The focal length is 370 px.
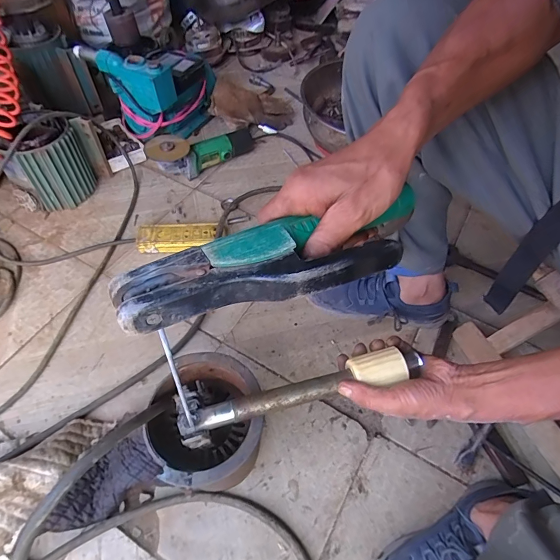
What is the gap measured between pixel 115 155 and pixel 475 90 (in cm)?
81.1

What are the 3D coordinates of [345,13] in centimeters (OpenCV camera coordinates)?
(23.2, -94.3, 132.1)

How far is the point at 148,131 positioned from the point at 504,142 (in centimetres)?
76.7

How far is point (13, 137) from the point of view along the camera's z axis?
72.1cm

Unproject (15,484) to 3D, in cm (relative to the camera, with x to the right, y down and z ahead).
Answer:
(-34.6, 26.8, 49.0)

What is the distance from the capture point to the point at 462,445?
580mm

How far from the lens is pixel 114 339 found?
66.7 centimetres

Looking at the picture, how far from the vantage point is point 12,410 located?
0.591 meters

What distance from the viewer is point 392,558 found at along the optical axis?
0.474 metres

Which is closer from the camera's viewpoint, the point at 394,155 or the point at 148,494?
the point at 394,155

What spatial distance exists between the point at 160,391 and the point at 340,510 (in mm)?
311

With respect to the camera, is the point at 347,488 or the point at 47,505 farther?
the point at 347,488

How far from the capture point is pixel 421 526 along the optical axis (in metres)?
0.528

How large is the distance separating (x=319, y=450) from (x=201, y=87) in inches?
34.62

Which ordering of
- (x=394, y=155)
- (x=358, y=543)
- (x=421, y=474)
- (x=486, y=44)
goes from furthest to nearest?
(x=421, y=474) > (x=358, y=543) > (x=486, y=44) > (x=394, y=155)

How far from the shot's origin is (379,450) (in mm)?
578

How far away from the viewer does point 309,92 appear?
3.184ft

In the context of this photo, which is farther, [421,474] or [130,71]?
[130,71]

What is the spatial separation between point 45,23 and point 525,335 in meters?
1.233

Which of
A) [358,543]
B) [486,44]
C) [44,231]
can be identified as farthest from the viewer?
[44,231]

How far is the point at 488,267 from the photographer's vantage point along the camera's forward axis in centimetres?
77.7

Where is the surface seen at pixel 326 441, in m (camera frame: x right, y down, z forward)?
(0.072, 0.253, 0.585)

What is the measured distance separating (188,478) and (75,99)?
100.4cm
